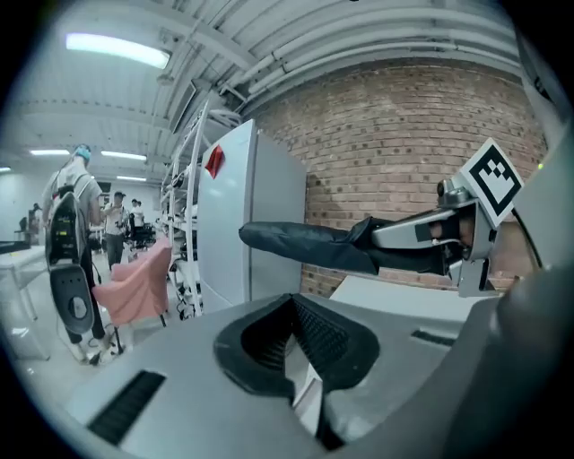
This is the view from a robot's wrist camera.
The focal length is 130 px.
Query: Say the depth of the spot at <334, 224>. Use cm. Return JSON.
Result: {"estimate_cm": 91.5}
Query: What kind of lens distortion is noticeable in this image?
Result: Wide-angle fisheye distortion
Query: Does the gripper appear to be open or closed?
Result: Open
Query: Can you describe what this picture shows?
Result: A wide-angle view from a gripper shows a long black object near a brick wall and a tall white cabinet or fridge, with a pink chair and several people in a bright room to the left.
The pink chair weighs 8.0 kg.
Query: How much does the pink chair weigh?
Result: The pink chair weighs 8.0 kg.
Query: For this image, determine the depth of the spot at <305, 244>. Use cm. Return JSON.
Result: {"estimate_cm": 21.6}
